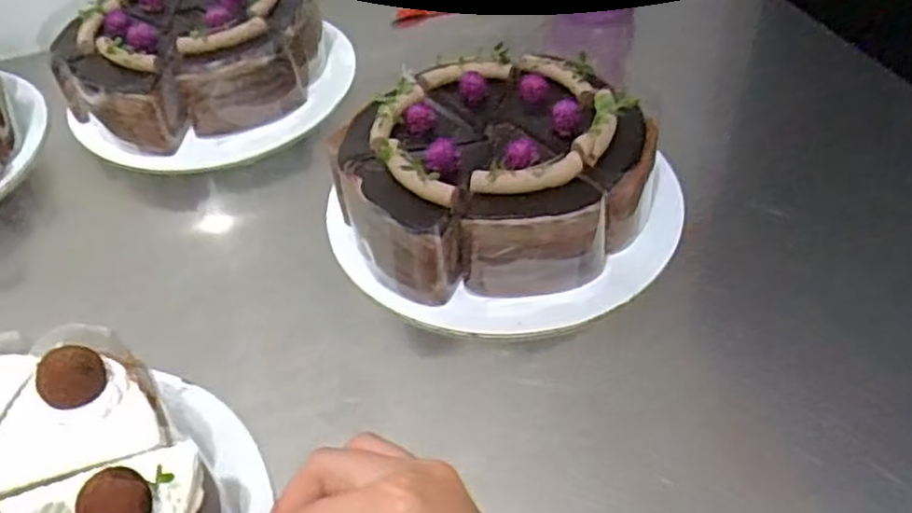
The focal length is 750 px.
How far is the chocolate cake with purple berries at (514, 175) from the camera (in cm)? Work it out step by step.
Edges: (330, 162), (655, 162)
Real span: about 18.8 cm
Span in pixels = 655 - 330 = 325 px
Distance from the camera = focal length * real span / span in pixels = 750 * 18.8 / 325 = 43.4 cm
